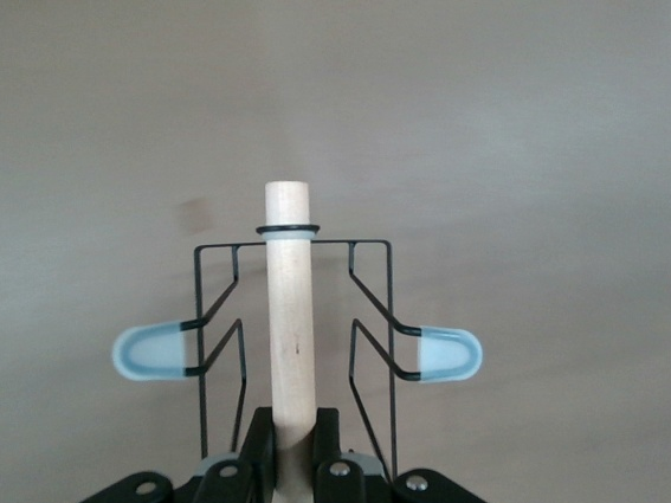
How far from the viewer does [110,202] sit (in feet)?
1.326

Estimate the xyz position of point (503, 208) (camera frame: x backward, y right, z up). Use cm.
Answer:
(-41.6, 15.1, 3.8)

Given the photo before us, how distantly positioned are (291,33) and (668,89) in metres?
0.341

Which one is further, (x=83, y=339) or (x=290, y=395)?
(x=83, y=339)

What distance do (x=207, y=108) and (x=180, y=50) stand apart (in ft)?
0.185

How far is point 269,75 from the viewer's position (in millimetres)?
406

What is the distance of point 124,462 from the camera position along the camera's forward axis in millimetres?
410

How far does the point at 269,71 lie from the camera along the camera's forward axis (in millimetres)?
406

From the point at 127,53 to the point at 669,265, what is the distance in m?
0.524

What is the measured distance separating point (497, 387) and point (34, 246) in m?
0.438

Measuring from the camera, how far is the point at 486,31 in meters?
0.412

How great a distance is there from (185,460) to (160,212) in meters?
0.228

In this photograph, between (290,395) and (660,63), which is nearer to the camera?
(290,395)

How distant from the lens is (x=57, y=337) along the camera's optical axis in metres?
0.405

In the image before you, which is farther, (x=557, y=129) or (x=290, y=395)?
(x=557, y=129)

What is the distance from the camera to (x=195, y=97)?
0.405 meters

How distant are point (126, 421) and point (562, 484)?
40.8cm

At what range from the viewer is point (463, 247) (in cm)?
41.6

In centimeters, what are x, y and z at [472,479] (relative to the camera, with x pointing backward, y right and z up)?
(-42.1, 12.7, -21.2)

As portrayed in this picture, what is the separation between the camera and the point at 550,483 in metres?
0.423

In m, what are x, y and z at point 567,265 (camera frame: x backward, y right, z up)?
(-0.419, 0.211, -0.013)
